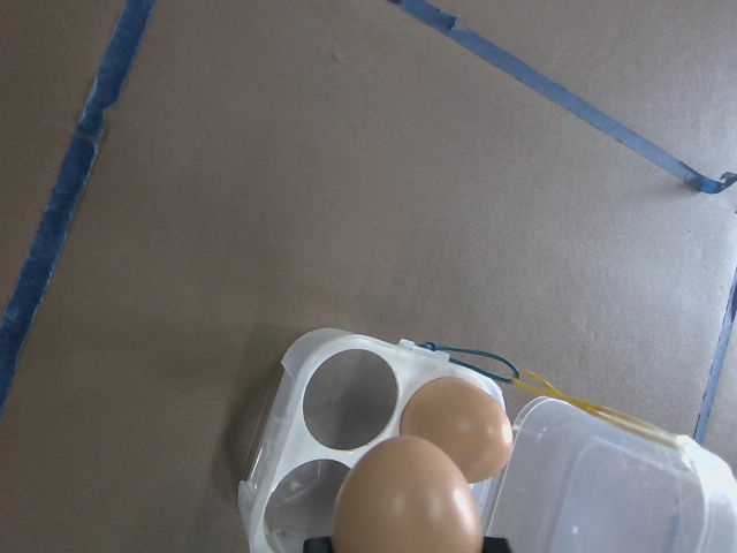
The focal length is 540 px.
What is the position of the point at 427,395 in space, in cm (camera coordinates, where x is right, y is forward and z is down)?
(2.5, 22.5, 4.9)

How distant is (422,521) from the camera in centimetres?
15.2

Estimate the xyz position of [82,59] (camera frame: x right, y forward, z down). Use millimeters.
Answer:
(-107, 199, -82)

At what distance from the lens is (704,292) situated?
1.170 feet

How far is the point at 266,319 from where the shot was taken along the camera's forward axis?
0.23 meters

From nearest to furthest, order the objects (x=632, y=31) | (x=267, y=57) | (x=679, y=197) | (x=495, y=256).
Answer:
(x=267, y=57), (x=495, y=256), (x=632, y=31), (x=679, y=197)

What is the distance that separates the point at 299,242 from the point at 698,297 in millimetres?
276

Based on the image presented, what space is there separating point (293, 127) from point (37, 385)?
144mm

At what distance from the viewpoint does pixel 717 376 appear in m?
0.37

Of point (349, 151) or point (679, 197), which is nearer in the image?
point (349, 151)

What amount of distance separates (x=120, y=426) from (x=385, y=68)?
0.19m

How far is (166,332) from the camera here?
0.22m

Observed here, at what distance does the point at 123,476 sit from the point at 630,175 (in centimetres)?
31.1

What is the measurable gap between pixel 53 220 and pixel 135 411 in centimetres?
8.0

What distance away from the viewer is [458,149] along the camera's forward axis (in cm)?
27.0

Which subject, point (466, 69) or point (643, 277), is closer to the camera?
point (466, 69)

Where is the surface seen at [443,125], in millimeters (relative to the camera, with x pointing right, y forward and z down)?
(37, 266, -77)

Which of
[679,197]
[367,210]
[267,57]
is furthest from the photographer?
[679,197]

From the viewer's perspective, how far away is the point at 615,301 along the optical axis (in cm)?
32.2

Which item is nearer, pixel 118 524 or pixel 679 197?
pixel 118 524

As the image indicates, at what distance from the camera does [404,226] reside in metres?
0.26

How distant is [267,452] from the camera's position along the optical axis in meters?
0.22

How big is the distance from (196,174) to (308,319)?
0.256ft
